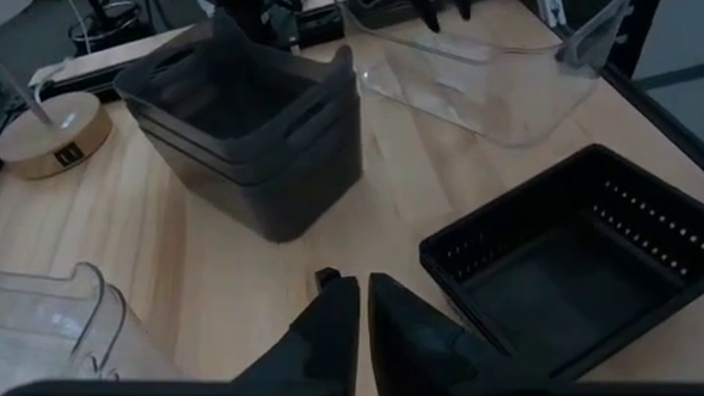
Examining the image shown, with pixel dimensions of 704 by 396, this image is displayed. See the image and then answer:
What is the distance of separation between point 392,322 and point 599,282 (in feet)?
0.99

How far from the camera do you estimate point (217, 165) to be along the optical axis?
13.84 inches

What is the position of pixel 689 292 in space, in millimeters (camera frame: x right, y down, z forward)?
(183, 52, 253)

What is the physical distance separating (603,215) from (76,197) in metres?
0.53

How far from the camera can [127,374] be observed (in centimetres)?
24.9

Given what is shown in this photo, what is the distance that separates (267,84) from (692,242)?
0.40 m

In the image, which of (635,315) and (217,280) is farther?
(217,280)

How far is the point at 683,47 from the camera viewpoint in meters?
1.93

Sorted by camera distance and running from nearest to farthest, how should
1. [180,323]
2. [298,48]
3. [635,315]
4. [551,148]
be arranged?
[635,315]
[180,323]
[551,148]
[298,48]

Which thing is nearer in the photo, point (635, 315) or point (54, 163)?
point (635, 315)

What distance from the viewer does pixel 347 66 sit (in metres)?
0.37

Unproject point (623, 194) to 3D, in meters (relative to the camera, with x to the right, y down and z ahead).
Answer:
(0.193, -0.002, 0.333)

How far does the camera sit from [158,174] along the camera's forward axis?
20.15 inches

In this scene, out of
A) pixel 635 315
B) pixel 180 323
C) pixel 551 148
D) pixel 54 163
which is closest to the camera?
pixel 635 315

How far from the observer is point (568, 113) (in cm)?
46.3

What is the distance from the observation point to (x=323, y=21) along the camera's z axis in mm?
662

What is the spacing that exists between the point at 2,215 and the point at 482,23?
0.65 m

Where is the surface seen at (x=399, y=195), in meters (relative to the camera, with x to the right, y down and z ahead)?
(0.044, -0.002, 0.427)

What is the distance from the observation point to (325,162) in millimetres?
386

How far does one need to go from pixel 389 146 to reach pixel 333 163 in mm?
100

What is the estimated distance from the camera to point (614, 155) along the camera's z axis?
0.33 meters

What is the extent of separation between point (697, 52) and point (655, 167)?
1.95 metres

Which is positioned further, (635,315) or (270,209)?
(270,209)
